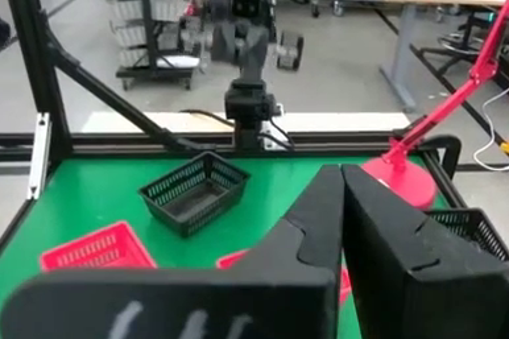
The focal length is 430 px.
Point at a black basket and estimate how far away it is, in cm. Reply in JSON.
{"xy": [187, 197], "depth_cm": 72.8}
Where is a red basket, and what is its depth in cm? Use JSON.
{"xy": [108, 248], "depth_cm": 58.8}
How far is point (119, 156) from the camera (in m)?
0.81
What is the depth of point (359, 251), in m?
0.08
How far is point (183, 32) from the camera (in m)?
0.62
